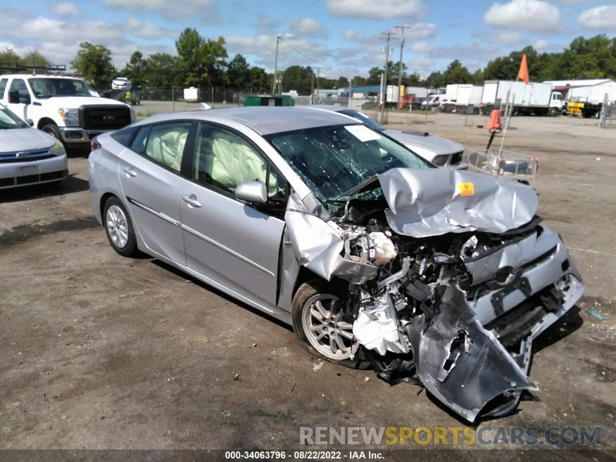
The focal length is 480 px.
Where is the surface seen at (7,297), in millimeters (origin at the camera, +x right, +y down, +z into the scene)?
(-2897, 641, 4648)

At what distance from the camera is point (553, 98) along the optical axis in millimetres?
52844

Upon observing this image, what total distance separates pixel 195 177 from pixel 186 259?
2.60 ft

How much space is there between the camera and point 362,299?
3248 millimetres

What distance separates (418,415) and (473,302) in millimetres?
805

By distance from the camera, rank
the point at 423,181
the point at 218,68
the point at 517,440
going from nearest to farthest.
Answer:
the point at 517,440 < the point at 423,181 < the point at 218,68

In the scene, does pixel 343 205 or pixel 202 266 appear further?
pixel 202 266

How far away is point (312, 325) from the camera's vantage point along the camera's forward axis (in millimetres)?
3604

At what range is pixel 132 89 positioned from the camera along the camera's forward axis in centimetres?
3838

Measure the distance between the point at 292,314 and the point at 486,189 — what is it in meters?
1.74

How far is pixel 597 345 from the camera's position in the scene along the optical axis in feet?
13.0

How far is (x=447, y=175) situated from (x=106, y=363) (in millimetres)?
2919

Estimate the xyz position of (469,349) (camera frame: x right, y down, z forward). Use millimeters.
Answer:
(1008, 740, 3006)

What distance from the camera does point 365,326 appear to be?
10.5 ft

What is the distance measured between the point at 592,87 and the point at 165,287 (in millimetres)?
63223

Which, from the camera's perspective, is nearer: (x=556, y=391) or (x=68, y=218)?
(x=556, y=391)

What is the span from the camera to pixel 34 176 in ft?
27.5

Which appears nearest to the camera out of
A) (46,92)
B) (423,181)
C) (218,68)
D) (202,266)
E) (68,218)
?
(423,181)

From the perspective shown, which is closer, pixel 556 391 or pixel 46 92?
pixel 556 391

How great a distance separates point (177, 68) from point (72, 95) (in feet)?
237

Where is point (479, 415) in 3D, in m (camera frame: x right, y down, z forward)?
(1.06, 1.14, 2.99)

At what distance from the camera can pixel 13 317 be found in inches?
168

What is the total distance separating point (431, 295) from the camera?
3.10 m
